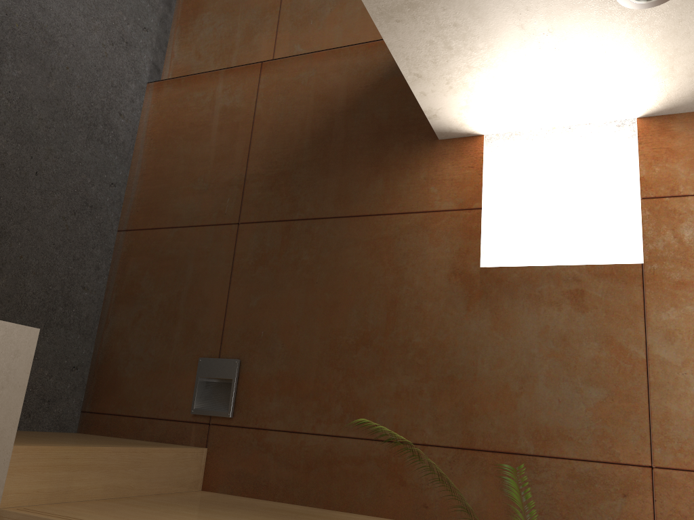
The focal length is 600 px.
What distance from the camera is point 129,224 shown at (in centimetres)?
330

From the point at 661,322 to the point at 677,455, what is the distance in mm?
449

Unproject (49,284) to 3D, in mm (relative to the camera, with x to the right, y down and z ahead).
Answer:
(-1439, 116, 2903)

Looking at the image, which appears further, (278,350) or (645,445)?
(278,350)

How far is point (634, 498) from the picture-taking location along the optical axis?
202cm

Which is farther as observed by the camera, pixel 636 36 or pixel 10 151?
pixel 10 151

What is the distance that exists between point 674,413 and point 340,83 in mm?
2050

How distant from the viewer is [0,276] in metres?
2.67

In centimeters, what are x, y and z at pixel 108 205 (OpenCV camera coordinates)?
(-130, -30, 326)

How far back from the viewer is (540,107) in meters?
2.37

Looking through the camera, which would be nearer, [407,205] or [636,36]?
[636,36]

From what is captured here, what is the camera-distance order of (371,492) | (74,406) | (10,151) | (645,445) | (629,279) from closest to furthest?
(645,445) < (629,279) < (371,492) < (10,151) < (74,406)

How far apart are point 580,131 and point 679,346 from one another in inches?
37.7

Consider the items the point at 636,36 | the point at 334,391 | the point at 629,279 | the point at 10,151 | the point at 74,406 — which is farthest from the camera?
the point at 74,406

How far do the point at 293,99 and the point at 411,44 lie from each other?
1158 millimetres

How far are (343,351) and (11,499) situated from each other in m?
1.30

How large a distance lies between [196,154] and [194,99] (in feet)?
1.18

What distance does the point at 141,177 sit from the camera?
336 cm

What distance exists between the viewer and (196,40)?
3.66 meters

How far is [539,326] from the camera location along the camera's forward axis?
230 cm

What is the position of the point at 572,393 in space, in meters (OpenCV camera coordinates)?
(0.82, 0.48, 2.19)

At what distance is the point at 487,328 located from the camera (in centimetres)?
237

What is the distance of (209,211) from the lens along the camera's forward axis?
3.10 metres
